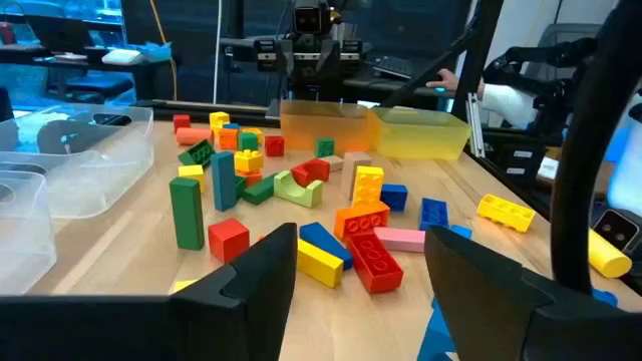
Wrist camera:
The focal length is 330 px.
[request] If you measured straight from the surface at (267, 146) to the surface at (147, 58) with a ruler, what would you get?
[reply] Best guess: 195.2 centimeters.
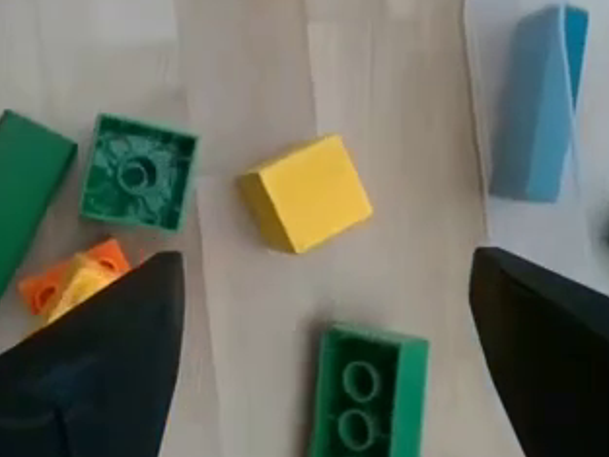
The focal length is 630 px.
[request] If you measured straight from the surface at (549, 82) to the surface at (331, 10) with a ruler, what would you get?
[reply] Best guess: 8.4 centimeters.
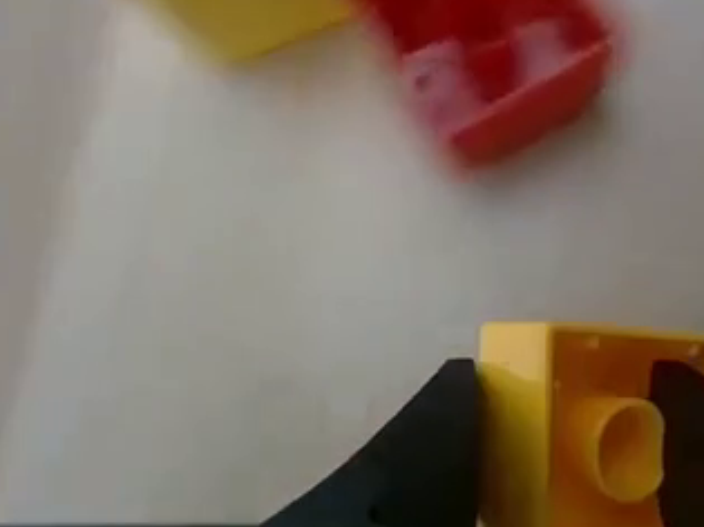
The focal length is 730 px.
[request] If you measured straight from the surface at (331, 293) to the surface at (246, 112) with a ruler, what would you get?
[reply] Best guess: 3.7 centimeters.
